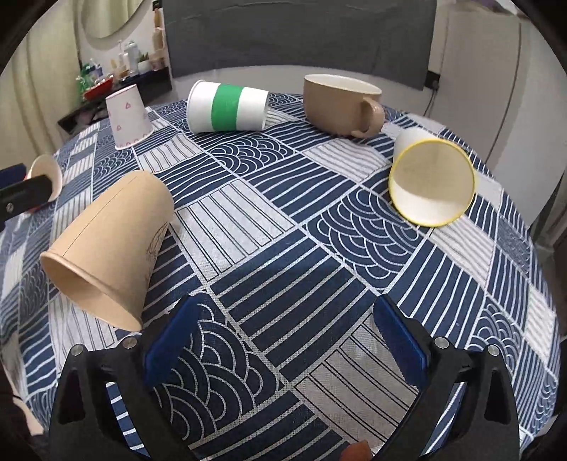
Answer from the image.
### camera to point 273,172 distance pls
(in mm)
193 mm

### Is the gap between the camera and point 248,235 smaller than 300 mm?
yep

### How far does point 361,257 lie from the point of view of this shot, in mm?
137 mm

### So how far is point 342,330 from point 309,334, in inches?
0.7 in

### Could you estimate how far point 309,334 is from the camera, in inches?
4.2 in

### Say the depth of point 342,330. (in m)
0.108 m

